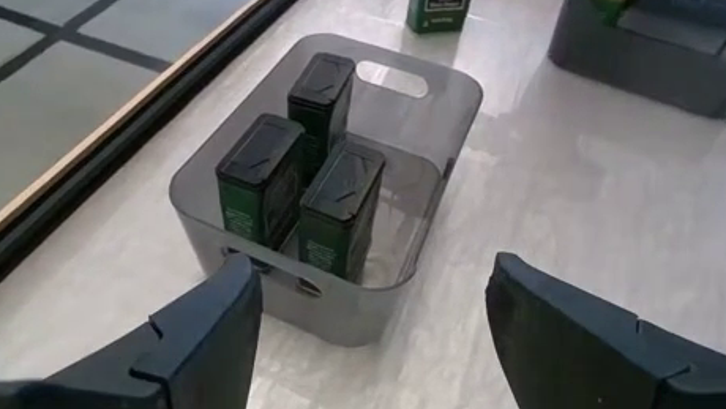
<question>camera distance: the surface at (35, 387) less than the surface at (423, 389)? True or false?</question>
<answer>true</answer>
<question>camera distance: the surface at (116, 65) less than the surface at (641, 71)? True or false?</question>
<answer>false</answer>
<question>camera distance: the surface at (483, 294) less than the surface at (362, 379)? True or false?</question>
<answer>false</answer>
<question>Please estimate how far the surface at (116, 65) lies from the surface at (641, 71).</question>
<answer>around 181.7 cm</answer>
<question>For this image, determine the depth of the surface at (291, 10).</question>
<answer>around 56.2 cm</answer>
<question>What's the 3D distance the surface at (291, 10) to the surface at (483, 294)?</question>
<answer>around 38.5 cm</answer>
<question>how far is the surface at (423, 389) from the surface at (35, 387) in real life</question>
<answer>around 28.7 cm</answer>
